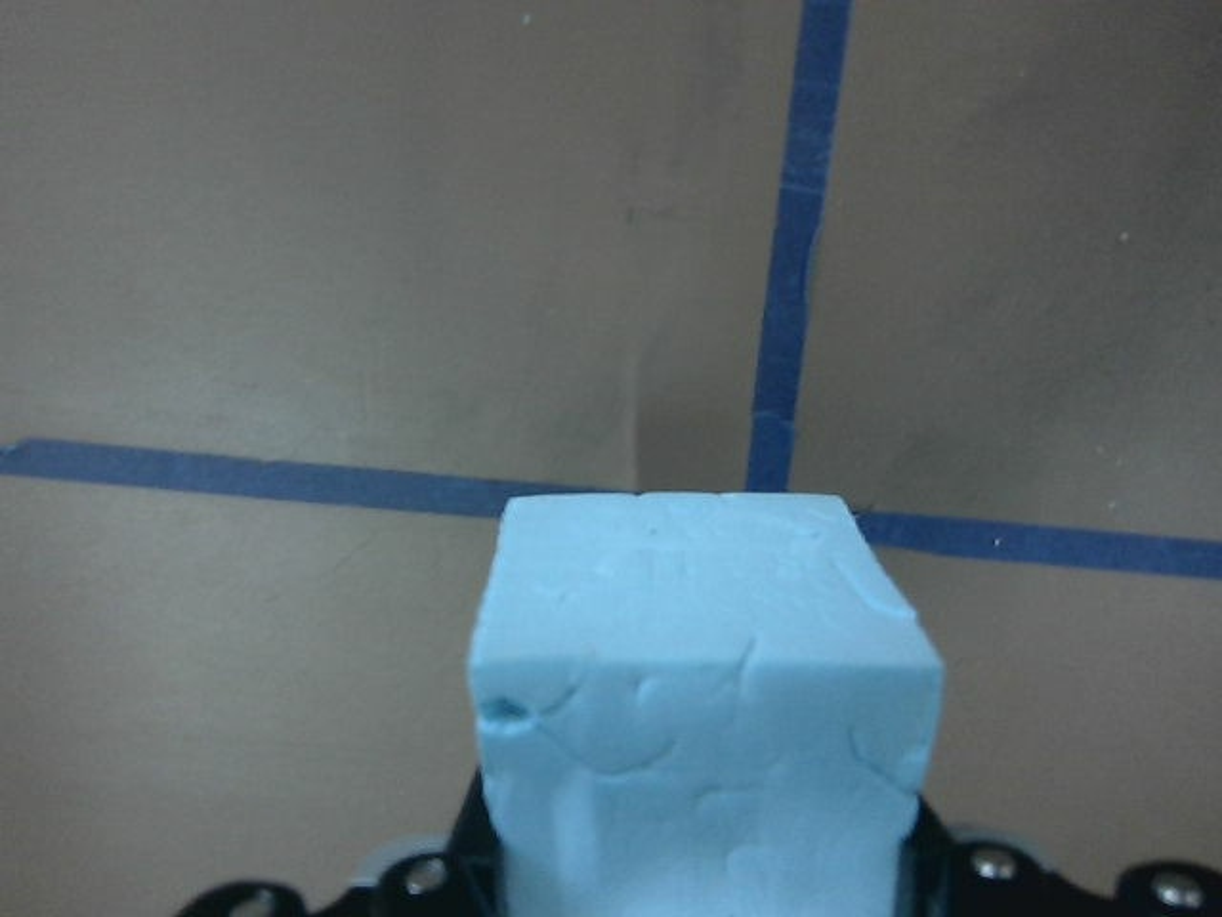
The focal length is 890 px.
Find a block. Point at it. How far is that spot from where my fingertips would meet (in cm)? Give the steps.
Where the fingertips would meet: pixel (680, 778), depth ≈ 16.0 cm
Block: pixel (707, 679), depth ≈ 10.9 cm
Forward = object depth - fingertip depth = 10.9 - 16.0 = -5.1 cm
Right of the fingertips ≈ 0.0 cm
Down from the fingertips ≈ -3.1 cm
Total distance = √(forward² + right² + down²) = √((-5.1)² + 0.0² + (-3.1)²) = 6.0 cm
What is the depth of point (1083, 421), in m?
0.20
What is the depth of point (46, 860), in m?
0.24
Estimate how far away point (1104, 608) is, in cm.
21.7
